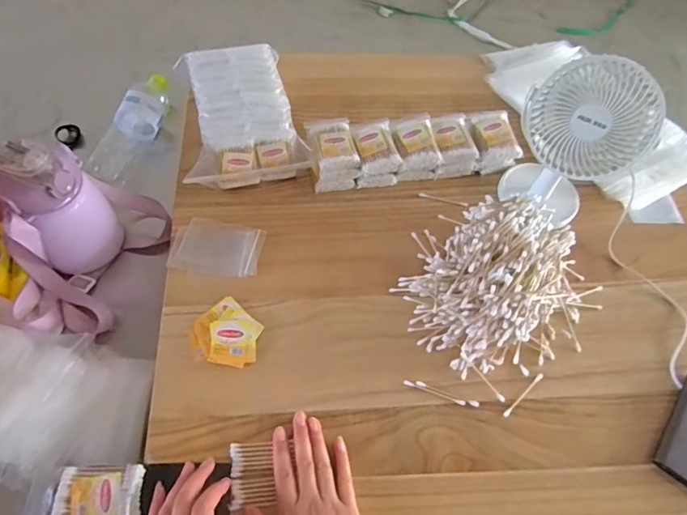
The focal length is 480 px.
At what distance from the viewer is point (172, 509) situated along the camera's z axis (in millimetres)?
441

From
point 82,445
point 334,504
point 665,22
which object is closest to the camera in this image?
point 334,504

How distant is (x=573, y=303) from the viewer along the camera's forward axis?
2.039ft

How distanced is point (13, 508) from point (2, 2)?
179.7 centimetres

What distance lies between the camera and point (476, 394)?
550 mm

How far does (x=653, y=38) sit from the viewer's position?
2.06 metres

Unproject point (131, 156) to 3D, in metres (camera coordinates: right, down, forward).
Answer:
(-0.323, -0.154, 0.730)

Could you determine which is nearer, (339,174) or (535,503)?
(535,503)

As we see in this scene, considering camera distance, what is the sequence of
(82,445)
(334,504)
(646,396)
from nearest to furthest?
1. (334,504)
2. (82,445)
3. (646,396)

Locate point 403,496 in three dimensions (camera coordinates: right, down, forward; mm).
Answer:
(61, 243, 489)

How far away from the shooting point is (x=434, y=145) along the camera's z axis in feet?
2.22

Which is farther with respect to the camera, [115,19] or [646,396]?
[115,19]

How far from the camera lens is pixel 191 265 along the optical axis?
0.60 meters

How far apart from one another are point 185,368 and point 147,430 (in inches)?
2.86

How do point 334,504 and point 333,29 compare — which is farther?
point 333,29

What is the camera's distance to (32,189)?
0.53 metres

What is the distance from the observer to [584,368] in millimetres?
578

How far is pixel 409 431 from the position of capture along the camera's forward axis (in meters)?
0.52

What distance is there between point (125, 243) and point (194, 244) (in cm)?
13.8

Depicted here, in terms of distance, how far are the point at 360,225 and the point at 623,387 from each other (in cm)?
37.8

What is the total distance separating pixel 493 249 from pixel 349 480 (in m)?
0.29

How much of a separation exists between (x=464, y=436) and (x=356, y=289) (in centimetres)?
21.1

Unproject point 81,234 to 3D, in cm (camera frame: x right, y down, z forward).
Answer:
(-33.1, -2.9, 60.6)
